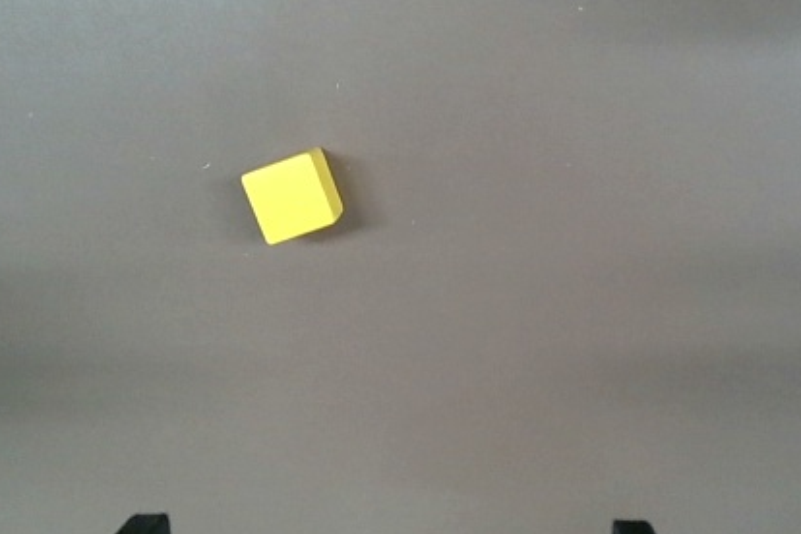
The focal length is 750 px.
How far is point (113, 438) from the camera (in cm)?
59.7
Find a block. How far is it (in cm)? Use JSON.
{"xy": [296, 198], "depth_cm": 49.2}
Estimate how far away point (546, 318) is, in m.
0.561
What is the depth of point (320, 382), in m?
0.579
